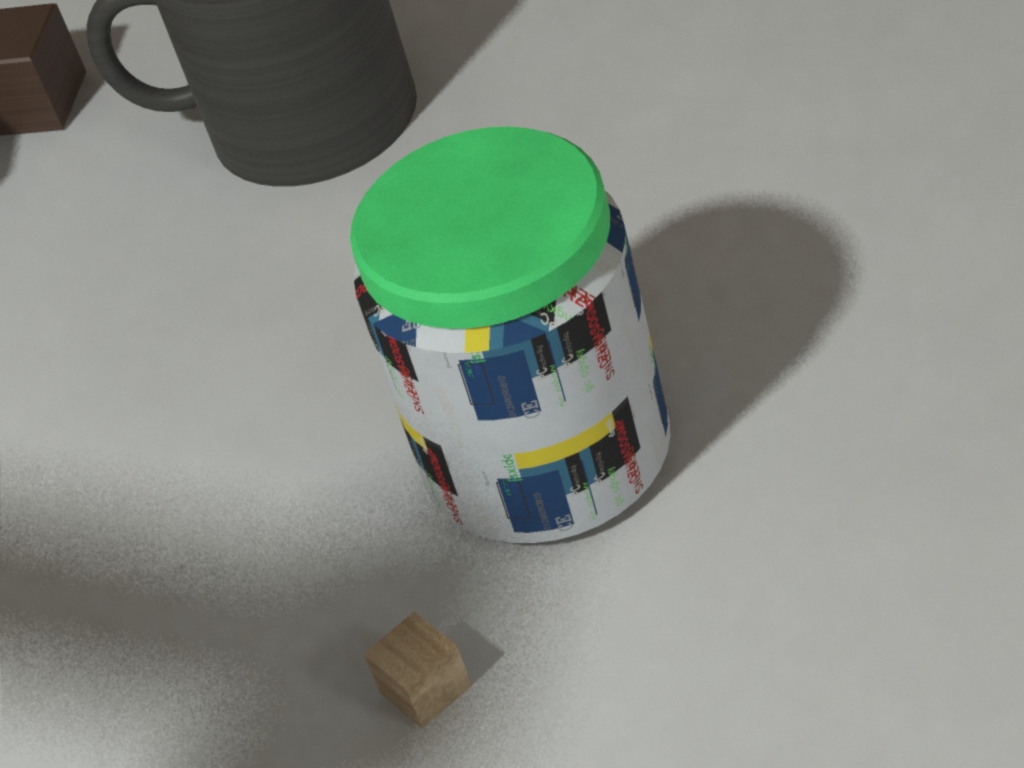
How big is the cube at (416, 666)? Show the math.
Physical size: about 3.0 cm
Opposite edges: (388, 633), (449, 704)
Size in the image = sqrt((449 - 388)^2 + (704 - 633)^2) = 94 px
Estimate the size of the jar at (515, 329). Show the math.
Physical size: about 13.9 cm
Opposite edges: (446, 137), (587, 529)
Size in the image = sqrt((587 - 446)^2 + (529 - 137)^2) = 417 px
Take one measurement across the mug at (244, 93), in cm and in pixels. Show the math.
Physical size: about 12.5 cm
Opposite edges: (118, 93), (415, 93)
Size in the image = 415 - 118 = 297 px
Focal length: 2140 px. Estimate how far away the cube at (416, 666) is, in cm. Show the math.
Distance from the camera = focal length * physical size / size in the image = 2140 * 3.0 / 94 = 68.3 cm
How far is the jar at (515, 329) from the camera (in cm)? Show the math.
Distance from the camera = focal length * physical size / size in the image = 2140 * 13.9 / 417 = 71.3 cm
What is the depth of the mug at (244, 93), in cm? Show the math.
Distance from the camera = focal length * physical size / size in the image = 2140 * 12.5 / 297 = 90.1 cm
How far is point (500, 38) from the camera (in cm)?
93.2
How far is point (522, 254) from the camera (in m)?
0.651
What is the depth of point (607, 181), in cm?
85.0
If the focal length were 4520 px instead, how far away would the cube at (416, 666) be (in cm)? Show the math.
Distance from the camera = focal length * physical size / size in the image = 4520 * 3.0 / 94 = 144.3 cm
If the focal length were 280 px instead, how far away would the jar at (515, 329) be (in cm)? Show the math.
Distance from the camera = focal length * physical size / size in the image = 280 * 13.9 / 417 = 9.3 cm
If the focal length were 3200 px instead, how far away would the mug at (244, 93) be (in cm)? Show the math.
Distance from the camera = focal length * physical size / size in the image = 3200 * 12.5 / 297 = 134.7 cm
